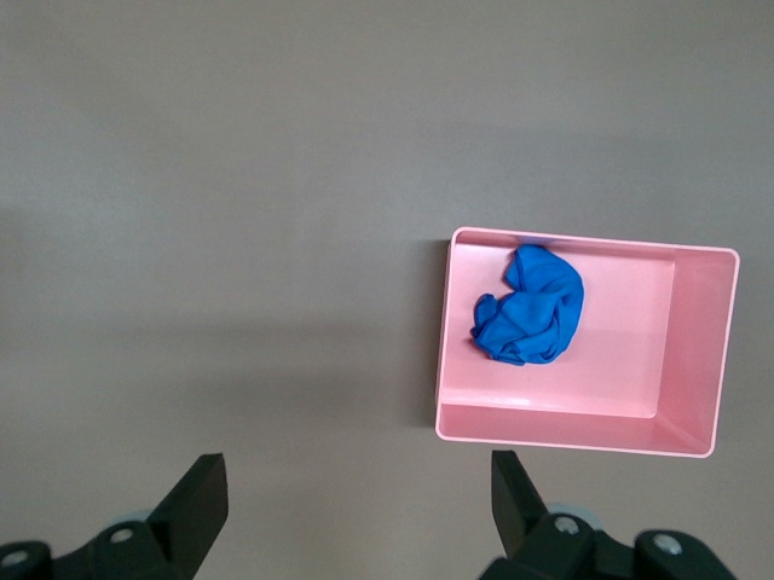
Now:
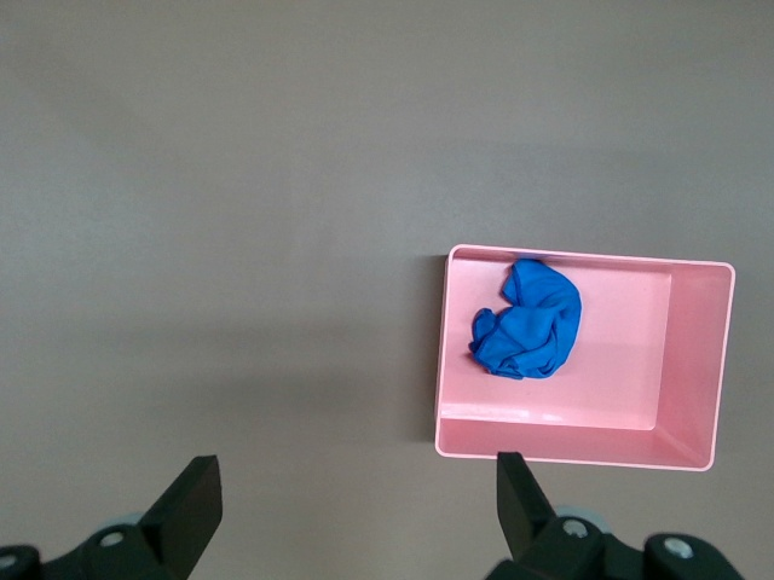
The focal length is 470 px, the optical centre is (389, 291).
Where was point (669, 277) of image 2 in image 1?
[672, 264]
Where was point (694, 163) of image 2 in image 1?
[700, 149]
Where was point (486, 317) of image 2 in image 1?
[488, 302]
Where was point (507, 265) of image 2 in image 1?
[510, 250]
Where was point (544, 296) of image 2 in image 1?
[547, 282]
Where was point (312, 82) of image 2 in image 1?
[315, 64]
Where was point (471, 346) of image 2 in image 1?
[472, 331]
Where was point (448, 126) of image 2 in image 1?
[452, 109]
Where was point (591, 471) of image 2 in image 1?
[592, 458]
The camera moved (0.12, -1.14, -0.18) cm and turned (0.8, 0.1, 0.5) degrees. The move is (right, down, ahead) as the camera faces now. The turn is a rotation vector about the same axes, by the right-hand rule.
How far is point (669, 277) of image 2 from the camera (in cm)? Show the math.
Same point in image 1: (672, 264)
Lens distortion: small
Without the rotation = (672, 264) rotated by (-0.8, -0.1, -0.5) degrees = (670, 268)
Disparity in y = 268 - 277 = -9 px, too small to triangulate
Depth by eye ~ 61.9 cm
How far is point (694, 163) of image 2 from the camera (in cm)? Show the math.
Same point in image 1: (700, 149)
Lens distortion: small
Without the rotation = (700, 149) rotated by (-0.8, -0.1, -0.5) degrees = (696, 154)
Disparity in y = 154 - 163 = -9 px, too small to triangulate
Depth by eye ~ 60.8 cm
